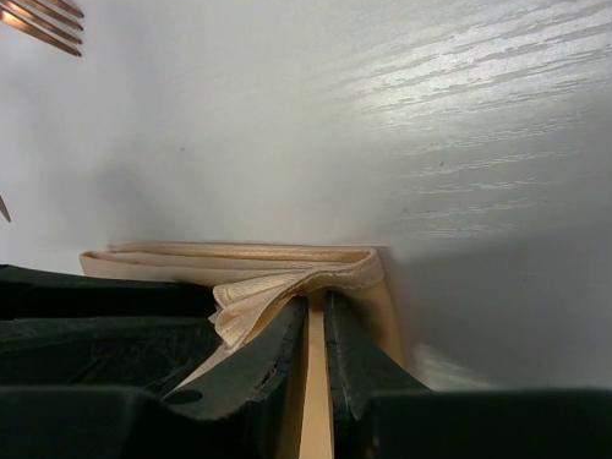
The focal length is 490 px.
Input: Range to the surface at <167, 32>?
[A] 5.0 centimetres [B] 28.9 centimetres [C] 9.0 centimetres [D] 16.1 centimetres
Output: [D]
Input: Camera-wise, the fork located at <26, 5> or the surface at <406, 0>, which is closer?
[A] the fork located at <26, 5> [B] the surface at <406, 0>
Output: [B]
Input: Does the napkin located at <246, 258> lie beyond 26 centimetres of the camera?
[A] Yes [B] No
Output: [B]
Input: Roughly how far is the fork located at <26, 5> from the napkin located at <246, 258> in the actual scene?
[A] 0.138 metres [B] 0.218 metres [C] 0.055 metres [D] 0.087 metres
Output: [A]
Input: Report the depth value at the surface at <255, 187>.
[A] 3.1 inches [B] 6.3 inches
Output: [B]
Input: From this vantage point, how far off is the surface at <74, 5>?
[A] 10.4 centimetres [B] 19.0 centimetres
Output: [B]
